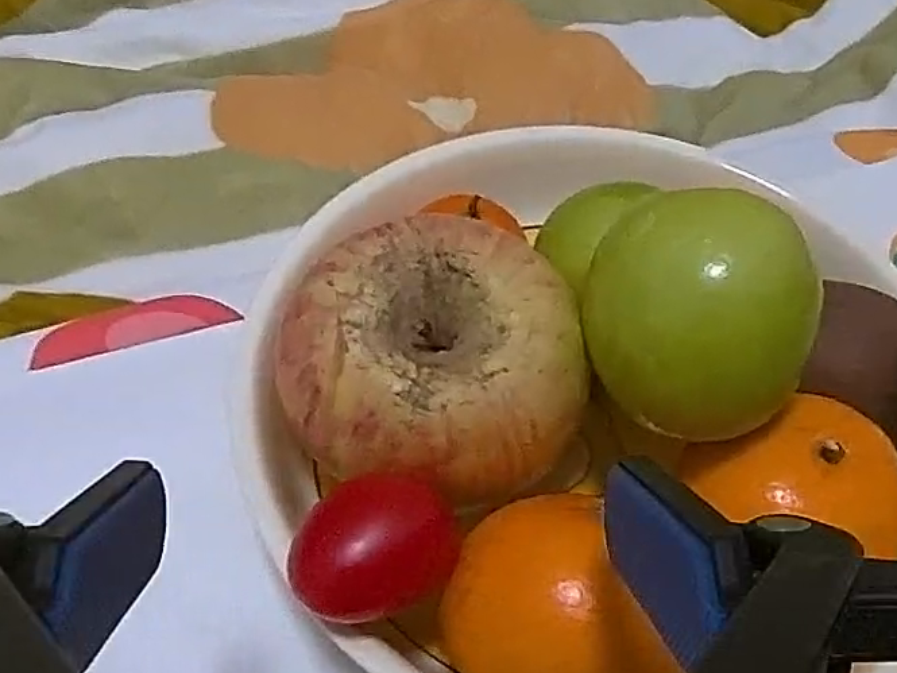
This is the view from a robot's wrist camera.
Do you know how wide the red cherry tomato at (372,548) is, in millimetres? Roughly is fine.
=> 36
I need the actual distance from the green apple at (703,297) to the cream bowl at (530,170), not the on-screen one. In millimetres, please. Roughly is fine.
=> 120
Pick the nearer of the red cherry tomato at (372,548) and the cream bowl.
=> red cherry tomato
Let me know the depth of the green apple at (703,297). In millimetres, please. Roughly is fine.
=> 202
